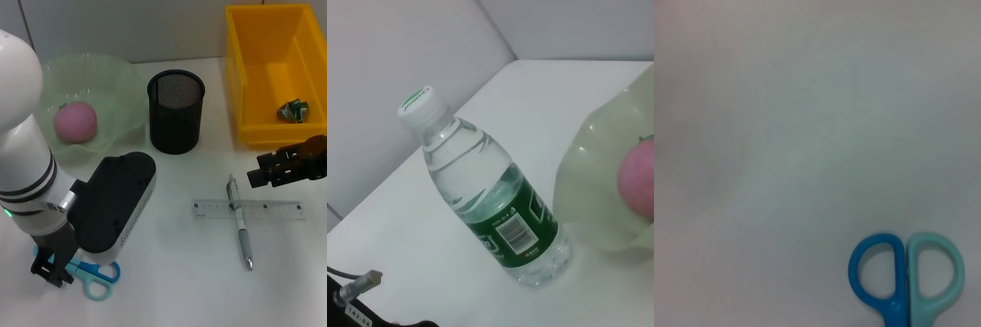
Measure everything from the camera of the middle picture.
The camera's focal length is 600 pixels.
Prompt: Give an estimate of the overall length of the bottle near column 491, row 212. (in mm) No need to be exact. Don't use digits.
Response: One hundred eighty millimetres.

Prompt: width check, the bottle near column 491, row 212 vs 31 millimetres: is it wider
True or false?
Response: True.

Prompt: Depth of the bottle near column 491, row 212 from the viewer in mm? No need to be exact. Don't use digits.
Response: Four hundred forty-six millimetres.

